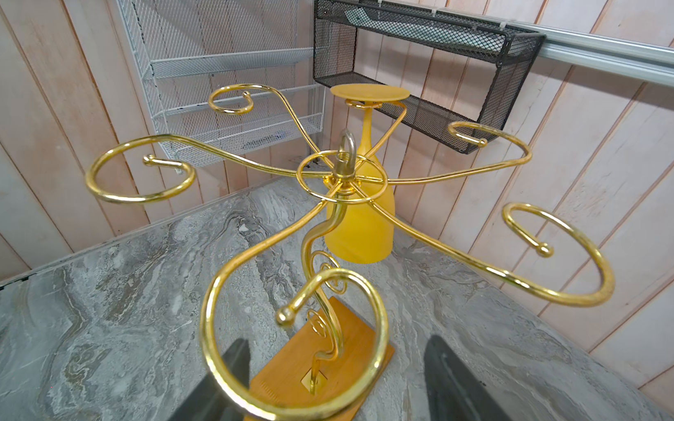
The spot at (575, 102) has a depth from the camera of 38.3 cm.
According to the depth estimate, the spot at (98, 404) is 34.7 cm from the camera.
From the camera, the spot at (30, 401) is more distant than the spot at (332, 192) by 15.5 cm.
